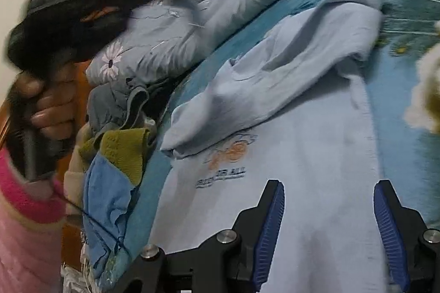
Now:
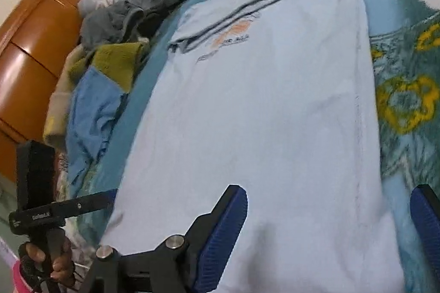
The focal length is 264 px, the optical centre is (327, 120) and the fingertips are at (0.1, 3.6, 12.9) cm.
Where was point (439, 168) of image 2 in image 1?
out of view
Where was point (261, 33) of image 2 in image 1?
[259, 172]
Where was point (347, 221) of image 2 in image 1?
out of view
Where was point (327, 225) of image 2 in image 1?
out of view
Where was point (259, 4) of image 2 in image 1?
[255, 120]
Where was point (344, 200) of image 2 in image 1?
out of view
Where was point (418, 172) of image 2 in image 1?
out of view
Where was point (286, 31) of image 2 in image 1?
[288, 181]
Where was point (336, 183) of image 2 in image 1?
out of view
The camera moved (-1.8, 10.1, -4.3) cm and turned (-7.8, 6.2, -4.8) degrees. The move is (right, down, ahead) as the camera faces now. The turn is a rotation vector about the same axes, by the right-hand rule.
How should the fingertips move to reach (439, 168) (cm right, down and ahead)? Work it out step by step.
Match in image 1: out of view, so can't triangulate
Depth by eye ≈ 11.6 cm
Right of the camera ≈ 5.4 cm
Down from the camera ≈ 2.3 cm
Offset = (right, down, depth) - fingertips = (5.4, 2.3, 11.6) - (0.1, 3.6, 12.9) = (5.3, -1.3, -1.3) cm
Between the fingers? no
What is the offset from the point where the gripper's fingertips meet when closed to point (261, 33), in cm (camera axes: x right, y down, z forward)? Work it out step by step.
Match in image 1: (259, 172)
Lens distortion: too large to triangulate
Depth by eye ≈ 25.6 cm
Right of the camera ≈ -6.8 cm
Down from the camera ≈ -9.0 cm
Offset = (right, down, depth) - fingertips = (-6.8, -9.0, 25.6) - (0.1, 3.6, 12.9) = (-6.9, -12.6, 12.7) cm
Between the fingers? no
